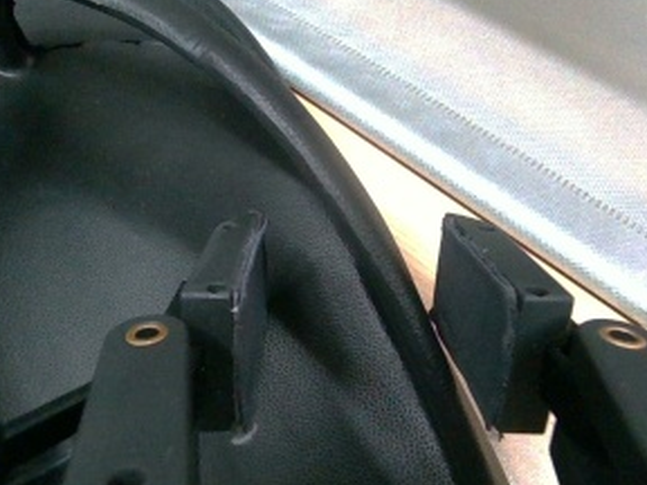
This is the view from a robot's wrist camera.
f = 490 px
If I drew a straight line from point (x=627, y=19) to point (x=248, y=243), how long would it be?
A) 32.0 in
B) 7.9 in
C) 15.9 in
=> B)
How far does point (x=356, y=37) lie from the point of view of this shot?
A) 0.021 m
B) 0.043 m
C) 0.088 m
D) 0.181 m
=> D)
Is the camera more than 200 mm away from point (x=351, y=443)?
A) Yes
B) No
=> B)
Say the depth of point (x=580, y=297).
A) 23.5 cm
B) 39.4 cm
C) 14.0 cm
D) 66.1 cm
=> C)
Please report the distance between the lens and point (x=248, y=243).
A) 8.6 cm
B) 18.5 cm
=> A)
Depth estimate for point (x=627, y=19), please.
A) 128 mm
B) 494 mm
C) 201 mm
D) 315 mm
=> C)
